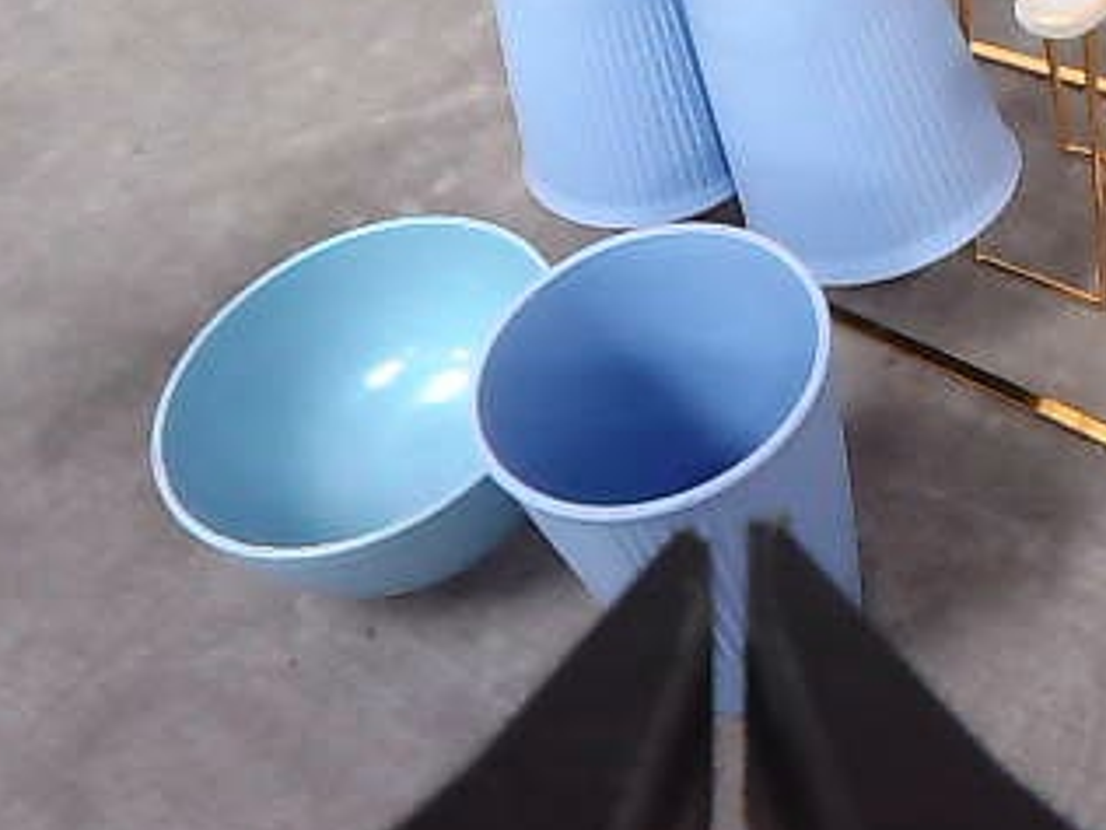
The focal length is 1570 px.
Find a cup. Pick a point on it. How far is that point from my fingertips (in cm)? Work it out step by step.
Where the fingertips would meet: at (733, 580), depth ≈ 12.3 cm
Cup: at (659, 383), depth ≈ 37.6 cm
Ahead = object depth − fingertip depth = 37.6 − 12.3 = 25.3 cm
Right of the fingertips ≈ -1.6 cm
Down from the fingertips ≈ 1.4 cm
Straight-line distance = √(ahead² + right² + down²) = √(25.3² + (-1.6)² + 1.4²) = 25.4 cm
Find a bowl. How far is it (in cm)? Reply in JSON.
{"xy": [316, 450], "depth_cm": 48.0}
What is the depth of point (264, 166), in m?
0.618
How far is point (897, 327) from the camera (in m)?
0.474
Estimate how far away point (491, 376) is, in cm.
34.7
